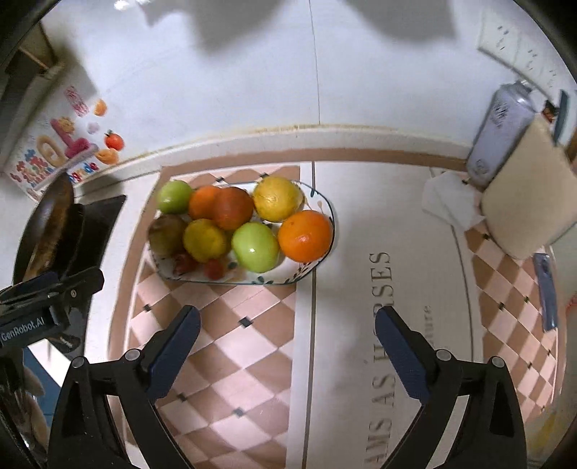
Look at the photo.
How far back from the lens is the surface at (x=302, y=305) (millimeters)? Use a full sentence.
The depth of the surface at (x=302, y=305) is 262 mm.
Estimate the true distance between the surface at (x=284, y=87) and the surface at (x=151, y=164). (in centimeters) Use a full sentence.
Between the surface at (x=284, y=87) and the surface at (x=151, y=164), the distance is 33.2 cm.
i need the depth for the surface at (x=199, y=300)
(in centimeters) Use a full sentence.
From the viewpoint of this photo, the surface at (x=199, y=300) is 28.0 cm away.
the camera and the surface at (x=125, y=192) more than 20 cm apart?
yes
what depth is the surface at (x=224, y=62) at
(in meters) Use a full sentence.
The depth of the surface at (x=224, y=62) is 0.237 m.
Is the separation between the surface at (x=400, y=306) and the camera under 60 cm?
yes
